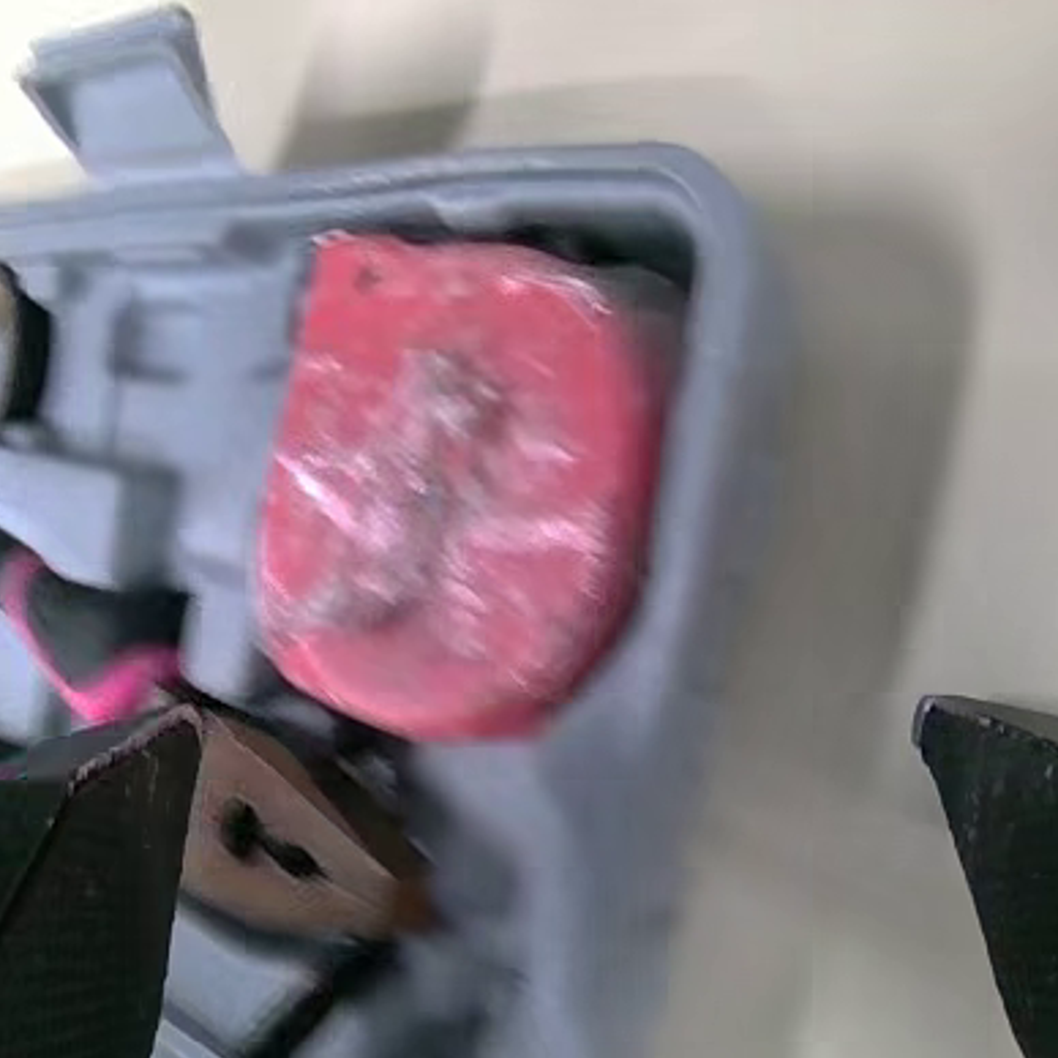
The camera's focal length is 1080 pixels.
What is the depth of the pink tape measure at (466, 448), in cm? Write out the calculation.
Real span ≈ 5.7 cm
Edges: (418, 741), (501, 244)
Span in the image = √((501 − 418)² + (741 − 244)²) = 504 px
Distance from the camera = focal length × real span / span in the image = 1080 × 5.7 / 504 = 12.2 cm
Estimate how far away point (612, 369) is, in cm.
10.6
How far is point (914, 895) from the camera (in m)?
0.100
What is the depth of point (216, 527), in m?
0.160
